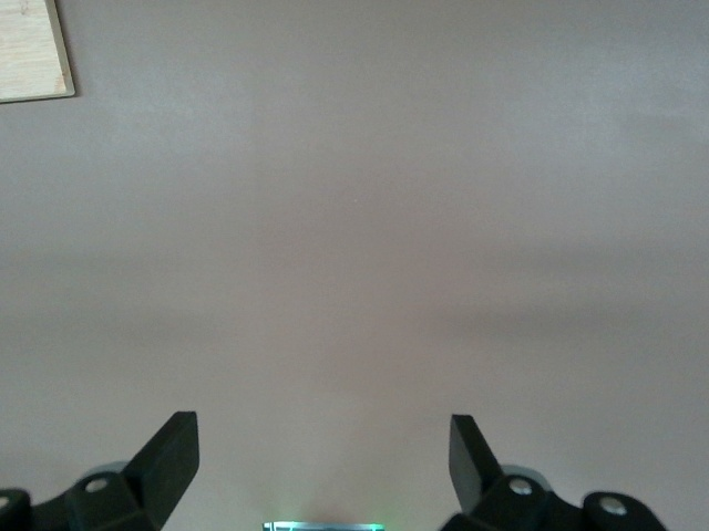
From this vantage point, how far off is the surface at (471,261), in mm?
578 mm
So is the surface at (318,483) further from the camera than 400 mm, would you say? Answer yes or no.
Yes
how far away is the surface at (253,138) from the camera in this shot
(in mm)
543 mm
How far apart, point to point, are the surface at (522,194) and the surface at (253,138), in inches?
13.9 in
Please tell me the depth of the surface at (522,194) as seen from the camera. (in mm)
553 mm
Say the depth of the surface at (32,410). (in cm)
65.3 cm
